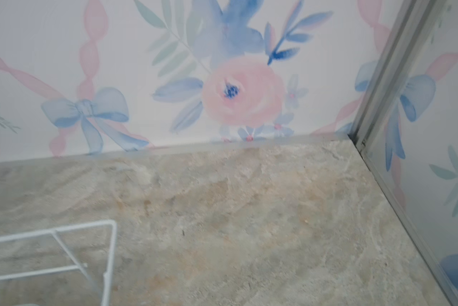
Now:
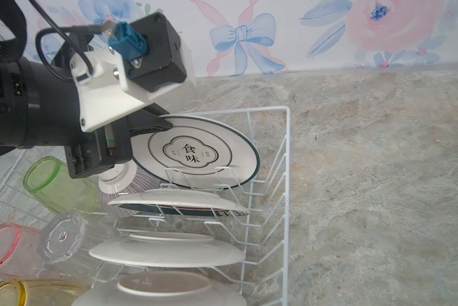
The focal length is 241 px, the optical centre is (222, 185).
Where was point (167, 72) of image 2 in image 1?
moved
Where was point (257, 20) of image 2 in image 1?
[100, 95]
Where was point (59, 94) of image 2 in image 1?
moved
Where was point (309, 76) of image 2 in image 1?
[175, 153]
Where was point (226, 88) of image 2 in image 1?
[73, 174]
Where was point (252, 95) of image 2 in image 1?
[107, 180]
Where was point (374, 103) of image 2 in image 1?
[243, 181]
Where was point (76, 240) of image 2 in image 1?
out of view
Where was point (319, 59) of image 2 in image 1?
[185, 134]
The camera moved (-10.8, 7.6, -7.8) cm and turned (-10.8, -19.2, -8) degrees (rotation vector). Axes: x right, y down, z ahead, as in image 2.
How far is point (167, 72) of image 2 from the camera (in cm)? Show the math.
Same point in image 1: it moved, so can't triangulate
Depth by eye ~ 14.9 cm
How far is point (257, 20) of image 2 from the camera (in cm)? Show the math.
Same point in image 1: (100, 95)
Lens distortion: small, but non-square pixels can throw off triangulation
Depth by eye ~ 48.4 cm
